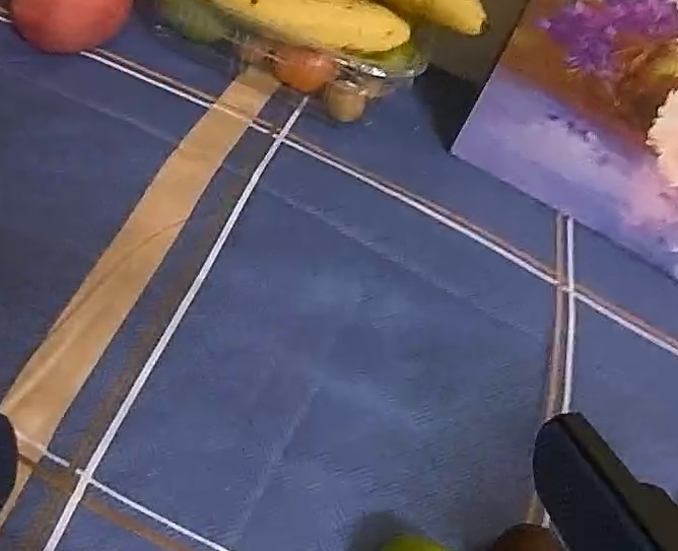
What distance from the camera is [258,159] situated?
1.125 feet

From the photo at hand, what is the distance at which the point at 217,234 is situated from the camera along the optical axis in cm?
30.4

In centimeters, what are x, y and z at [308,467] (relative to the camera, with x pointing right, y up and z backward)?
(-1.2, -8.1, -25.5)

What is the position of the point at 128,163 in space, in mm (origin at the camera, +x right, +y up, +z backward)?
(-110, 58, -310)

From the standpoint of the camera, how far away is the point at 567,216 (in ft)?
1.372

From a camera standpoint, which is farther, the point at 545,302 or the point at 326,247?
the point at 545,302

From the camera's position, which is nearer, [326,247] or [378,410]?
[378,410]

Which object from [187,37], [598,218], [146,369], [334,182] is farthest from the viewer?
[598,218]

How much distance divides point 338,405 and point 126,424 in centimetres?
9.4

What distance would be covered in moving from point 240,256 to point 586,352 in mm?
208

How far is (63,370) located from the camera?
238 millimetres

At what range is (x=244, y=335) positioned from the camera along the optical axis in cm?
27.9

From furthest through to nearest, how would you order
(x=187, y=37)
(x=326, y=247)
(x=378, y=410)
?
(x=187, y=37) → (x=326, y=247) → (x=378, y=410)

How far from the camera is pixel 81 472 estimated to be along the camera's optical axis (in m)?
0.218

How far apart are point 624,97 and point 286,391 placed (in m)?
0.280

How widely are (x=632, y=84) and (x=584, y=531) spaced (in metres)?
0.341

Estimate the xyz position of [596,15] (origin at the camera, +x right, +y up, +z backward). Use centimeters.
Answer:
(16.2, 15.5, -33.6)

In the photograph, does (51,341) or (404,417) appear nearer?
(51,341)

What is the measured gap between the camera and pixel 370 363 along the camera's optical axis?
294 millimetres

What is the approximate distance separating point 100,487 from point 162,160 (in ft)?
0.578

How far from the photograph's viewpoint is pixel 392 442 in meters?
0.274

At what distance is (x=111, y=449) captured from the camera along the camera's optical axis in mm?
228

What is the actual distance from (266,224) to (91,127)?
0.112 metres
